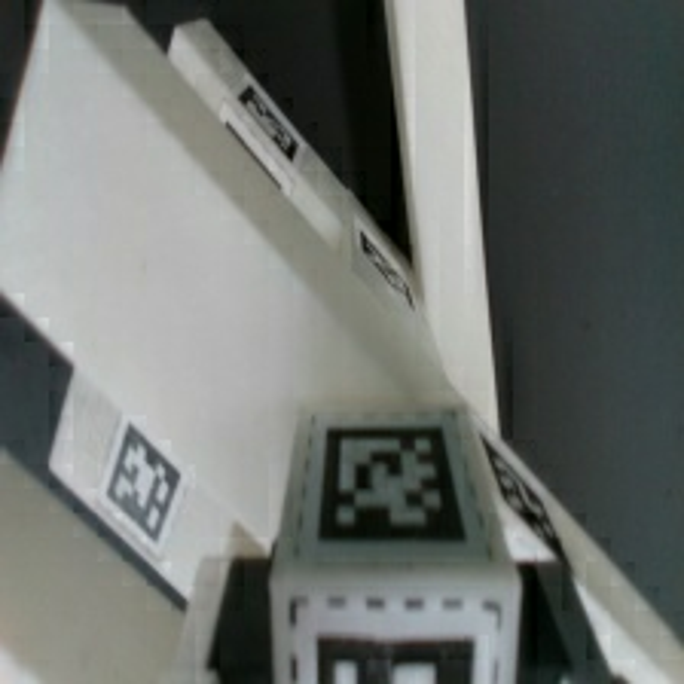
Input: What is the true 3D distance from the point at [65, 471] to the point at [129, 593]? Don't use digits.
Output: Six centimetres.
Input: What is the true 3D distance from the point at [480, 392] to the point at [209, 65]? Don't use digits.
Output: Ten centimetres.
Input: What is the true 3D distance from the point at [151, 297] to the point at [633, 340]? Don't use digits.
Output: Eighteen centimetres.
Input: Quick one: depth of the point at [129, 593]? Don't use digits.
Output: Twelve centimetres.
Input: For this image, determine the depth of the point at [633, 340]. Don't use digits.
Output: Nineteen centimetres.
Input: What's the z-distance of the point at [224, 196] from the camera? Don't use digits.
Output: Eight centimetres.
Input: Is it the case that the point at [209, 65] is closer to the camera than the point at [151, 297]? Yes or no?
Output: No.
